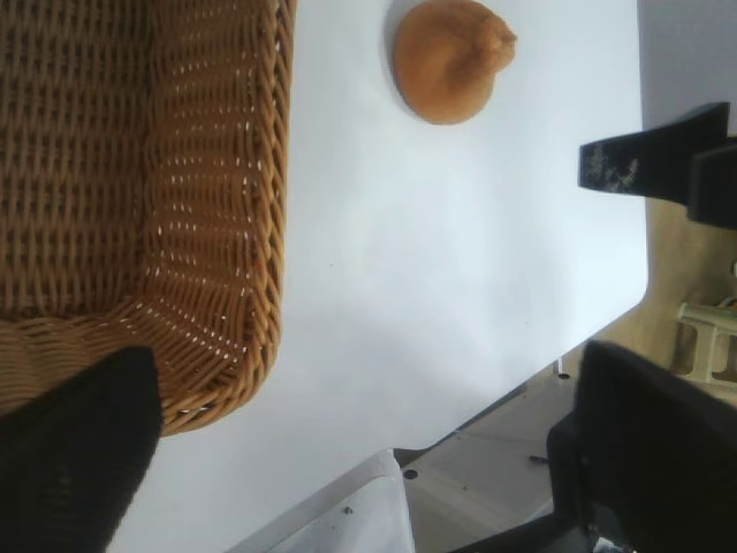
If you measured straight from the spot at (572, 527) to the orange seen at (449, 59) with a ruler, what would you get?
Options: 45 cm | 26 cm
45 cm
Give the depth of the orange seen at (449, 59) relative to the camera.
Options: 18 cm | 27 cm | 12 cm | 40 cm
40 cm
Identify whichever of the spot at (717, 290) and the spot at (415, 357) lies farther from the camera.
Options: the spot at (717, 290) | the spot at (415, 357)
the spot at (717, 290)
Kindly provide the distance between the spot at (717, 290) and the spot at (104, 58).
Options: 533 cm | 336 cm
336 cm
